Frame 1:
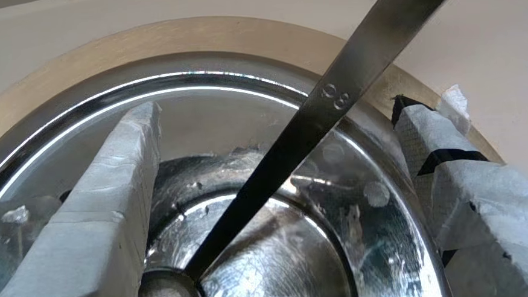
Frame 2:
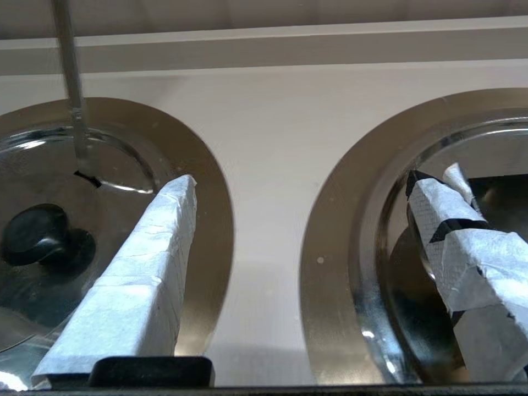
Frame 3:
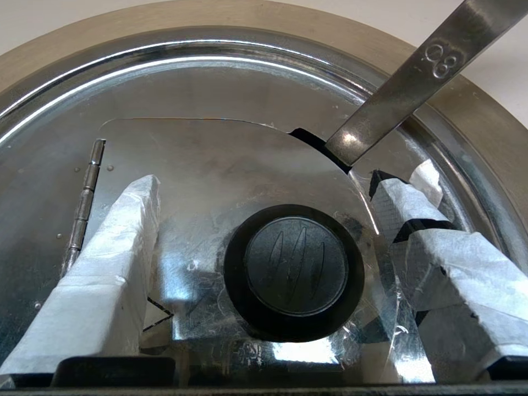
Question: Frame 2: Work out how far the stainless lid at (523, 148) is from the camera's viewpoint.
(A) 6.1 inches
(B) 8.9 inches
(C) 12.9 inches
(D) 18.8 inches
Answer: (B) 8.9 inches

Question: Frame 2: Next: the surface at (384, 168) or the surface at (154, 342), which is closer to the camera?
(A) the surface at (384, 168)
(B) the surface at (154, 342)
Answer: (B) the surface at (154, 342)

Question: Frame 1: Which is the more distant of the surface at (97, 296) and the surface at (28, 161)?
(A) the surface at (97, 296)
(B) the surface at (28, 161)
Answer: (B) the surface at (28, 161)

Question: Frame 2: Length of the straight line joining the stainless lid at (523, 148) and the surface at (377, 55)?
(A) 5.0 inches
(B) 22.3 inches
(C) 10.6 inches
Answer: (A) 5.0 inches

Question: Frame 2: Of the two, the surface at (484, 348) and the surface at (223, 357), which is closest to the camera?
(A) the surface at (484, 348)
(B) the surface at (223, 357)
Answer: (A) the surface at (484, 348)

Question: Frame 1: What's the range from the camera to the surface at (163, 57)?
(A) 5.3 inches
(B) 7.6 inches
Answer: (B) 7.6 inches

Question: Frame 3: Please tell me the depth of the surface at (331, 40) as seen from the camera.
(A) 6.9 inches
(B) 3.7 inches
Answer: (A) 6.9 inches

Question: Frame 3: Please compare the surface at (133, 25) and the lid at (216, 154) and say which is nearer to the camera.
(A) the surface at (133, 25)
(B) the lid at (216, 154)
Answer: (B) the lid at (216, 154)

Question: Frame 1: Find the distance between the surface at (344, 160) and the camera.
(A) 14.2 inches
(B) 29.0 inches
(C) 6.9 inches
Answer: (C) 6.9 inches

